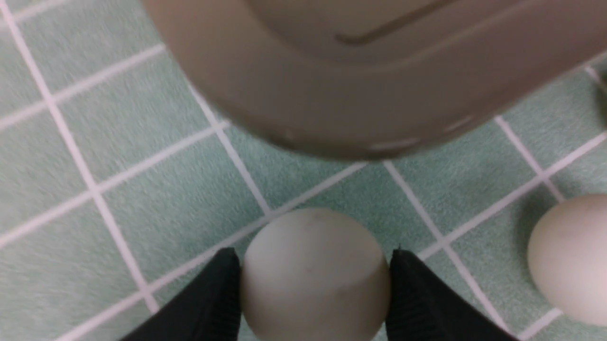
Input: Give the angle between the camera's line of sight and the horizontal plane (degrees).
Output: 71
